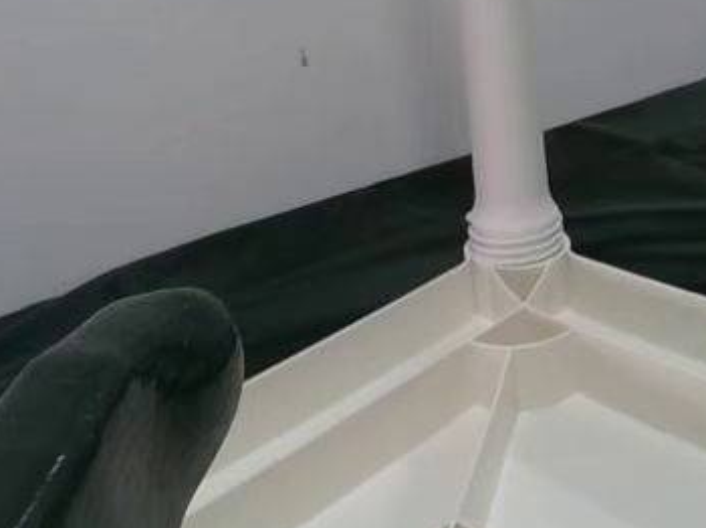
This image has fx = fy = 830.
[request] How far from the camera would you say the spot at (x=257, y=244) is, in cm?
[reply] 58.2cm
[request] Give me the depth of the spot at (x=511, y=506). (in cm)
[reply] 32.5cm
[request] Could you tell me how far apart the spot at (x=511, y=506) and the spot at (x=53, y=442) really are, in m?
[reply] 0.286m
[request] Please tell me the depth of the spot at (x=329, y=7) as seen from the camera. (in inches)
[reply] 22.7in
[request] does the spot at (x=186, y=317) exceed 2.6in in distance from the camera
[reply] yes
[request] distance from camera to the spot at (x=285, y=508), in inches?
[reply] 12.6in
